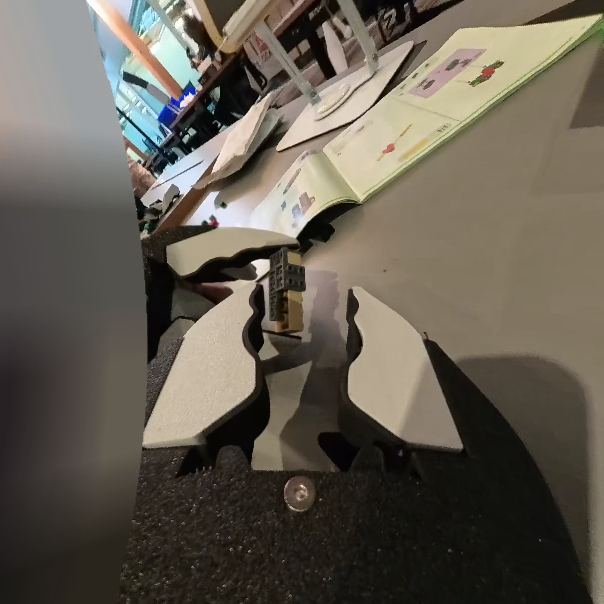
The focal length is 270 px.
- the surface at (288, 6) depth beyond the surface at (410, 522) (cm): 215.8
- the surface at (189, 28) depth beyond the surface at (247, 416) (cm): 288.6
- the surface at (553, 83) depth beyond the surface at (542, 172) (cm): 3.3
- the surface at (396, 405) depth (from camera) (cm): 6.9
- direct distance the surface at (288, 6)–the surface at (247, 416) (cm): 319.7
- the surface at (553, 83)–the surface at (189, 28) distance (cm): 414.0
